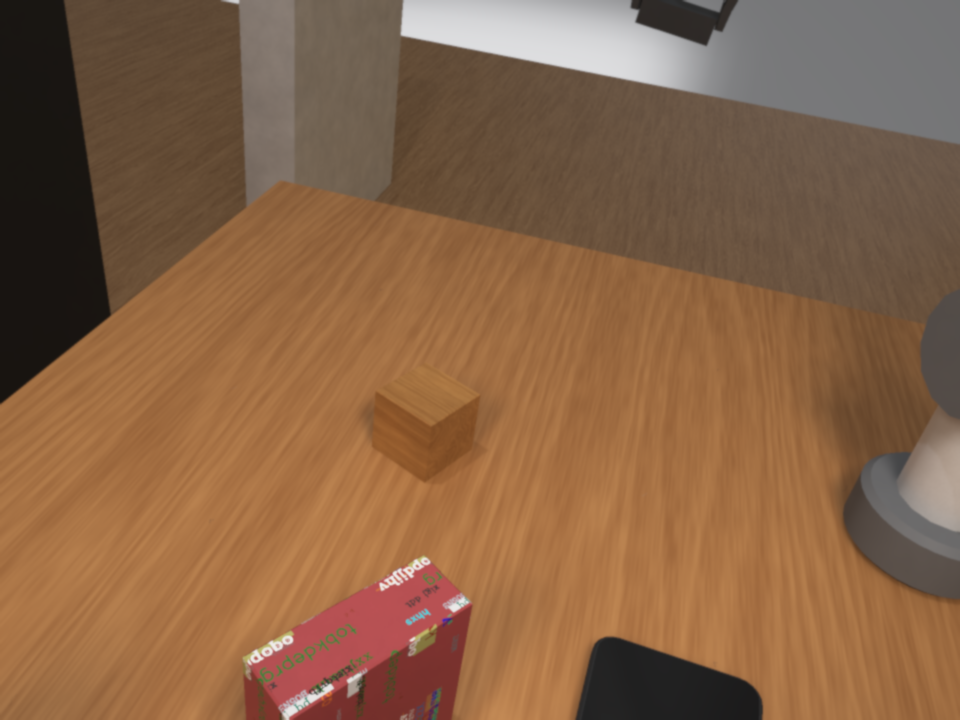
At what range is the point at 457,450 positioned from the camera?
1.577ft

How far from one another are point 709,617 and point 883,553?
11.1 cm

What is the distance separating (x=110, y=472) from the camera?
444 millimetres

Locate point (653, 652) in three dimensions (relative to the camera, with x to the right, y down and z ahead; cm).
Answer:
(8.0, 13.5, 38.2)

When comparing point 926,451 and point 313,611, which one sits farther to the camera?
point 926,451

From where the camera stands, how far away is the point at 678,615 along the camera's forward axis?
0.412 metres

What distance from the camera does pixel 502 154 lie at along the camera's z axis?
10.656 feet

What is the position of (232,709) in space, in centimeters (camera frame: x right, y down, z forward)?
(-10.2, 14.4, 34.3)

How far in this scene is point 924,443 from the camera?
17.33 inches

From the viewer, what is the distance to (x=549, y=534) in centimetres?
44.6

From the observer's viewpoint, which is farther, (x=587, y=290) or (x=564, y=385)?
(x=587, y=290)

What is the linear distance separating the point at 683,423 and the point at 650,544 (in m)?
0.118

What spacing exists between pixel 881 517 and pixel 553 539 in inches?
6.94

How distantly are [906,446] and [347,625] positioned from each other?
43.3 cm

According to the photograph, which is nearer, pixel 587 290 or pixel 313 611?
pixel 313 611

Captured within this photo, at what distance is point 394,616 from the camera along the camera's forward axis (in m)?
0.279

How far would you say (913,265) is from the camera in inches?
112.83
